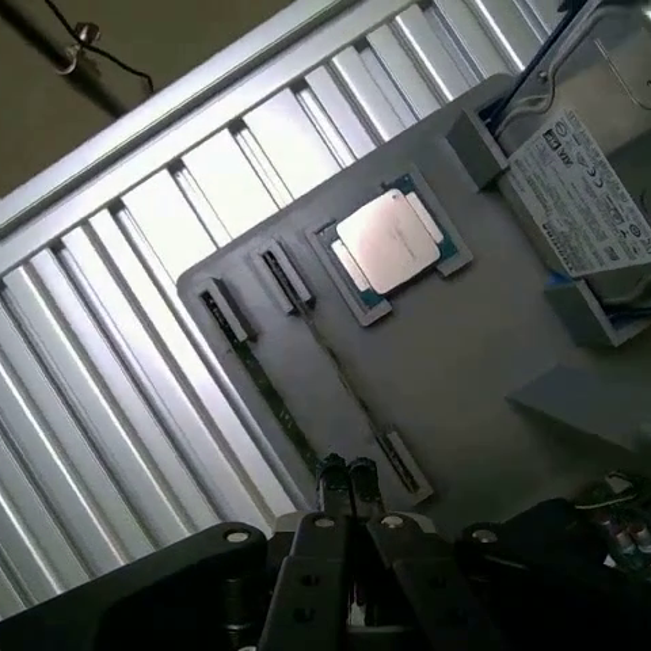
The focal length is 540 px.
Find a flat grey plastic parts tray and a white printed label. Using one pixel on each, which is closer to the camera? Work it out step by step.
Flat grey plastic parts tray: at (455, 366), depth ≈ 27.3 cm
White printed label: at (598, 176), depth ≈ 18.4 cm
Compare the depths: 18.4 < 27.3
Answer: white printed label
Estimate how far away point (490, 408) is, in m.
0.272
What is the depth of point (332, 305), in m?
0.277
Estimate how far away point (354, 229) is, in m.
0.263
